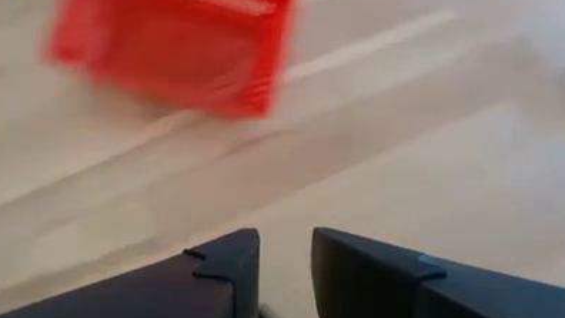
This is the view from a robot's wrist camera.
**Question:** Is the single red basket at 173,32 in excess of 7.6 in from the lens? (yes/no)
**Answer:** yes

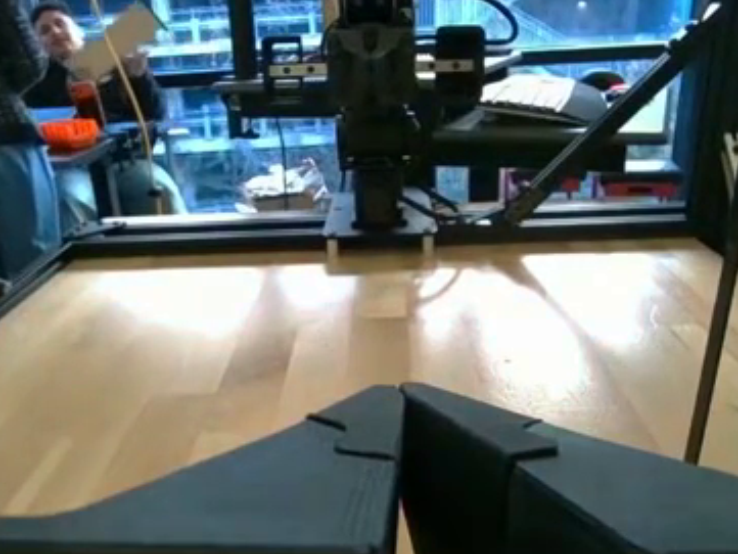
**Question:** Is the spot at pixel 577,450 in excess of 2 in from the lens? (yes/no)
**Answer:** yes

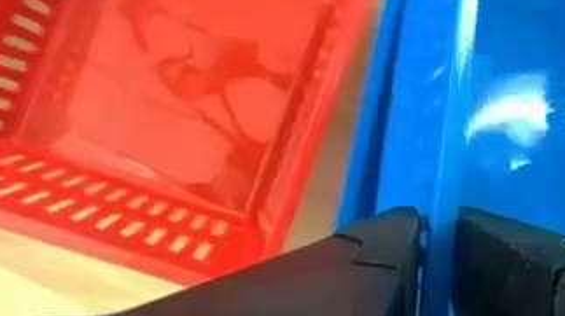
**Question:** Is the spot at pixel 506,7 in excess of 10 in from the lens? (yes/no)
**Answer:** no

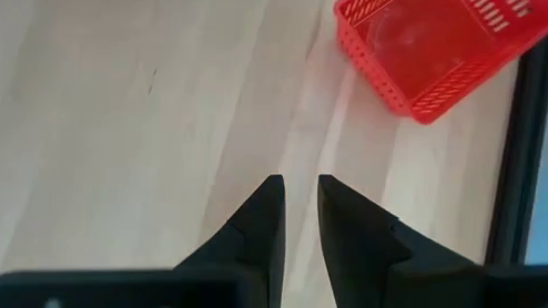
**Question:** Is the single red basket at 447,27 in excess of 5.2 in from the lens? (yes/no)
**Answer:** yes

